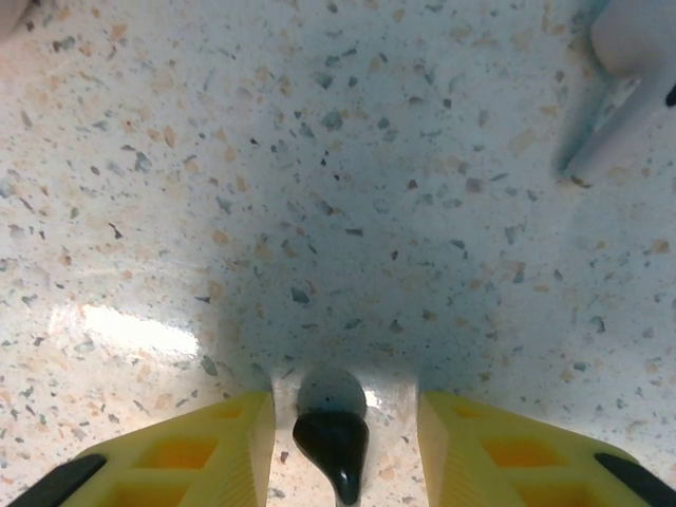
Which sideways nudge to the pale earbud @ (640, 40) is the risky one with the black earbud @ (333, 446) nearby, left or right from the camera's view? Left
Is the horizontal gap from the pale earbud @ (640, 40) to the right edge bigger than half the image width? No
